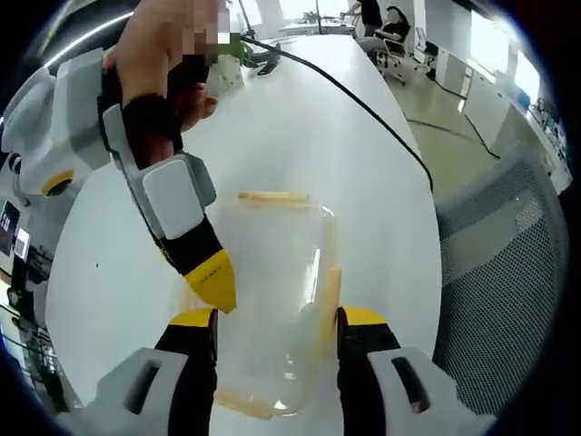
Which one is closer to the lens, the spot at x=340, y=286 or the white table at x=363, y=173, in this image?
spot at x=340, y=286
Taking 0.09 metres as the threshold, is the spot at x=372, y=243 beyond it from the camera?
yes
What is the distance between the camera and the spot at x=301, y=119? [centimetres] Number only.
33.9
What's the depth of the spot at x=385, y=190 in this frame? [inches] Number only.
9.2
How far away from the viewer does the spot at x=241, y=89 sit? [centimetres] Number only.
48.6
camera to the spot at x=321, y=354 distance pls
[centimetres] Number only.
15.6
